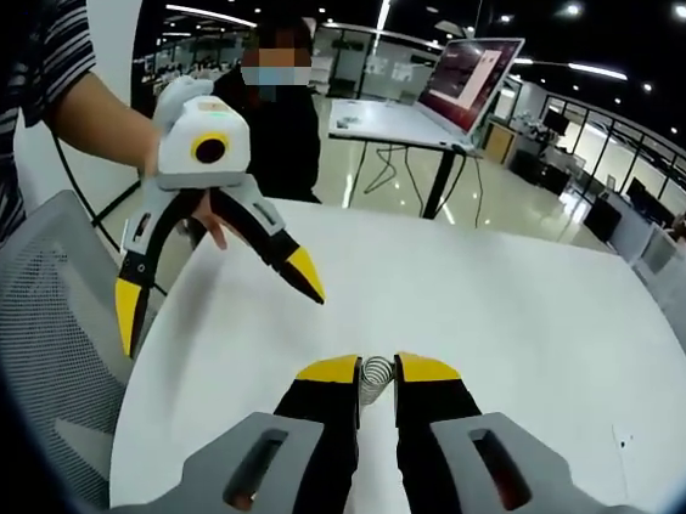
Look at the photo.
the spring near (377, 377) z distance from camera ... 11.4 cm
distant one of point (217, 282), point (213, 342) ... point (217, 282)
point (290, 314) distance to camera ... 27.4 cm
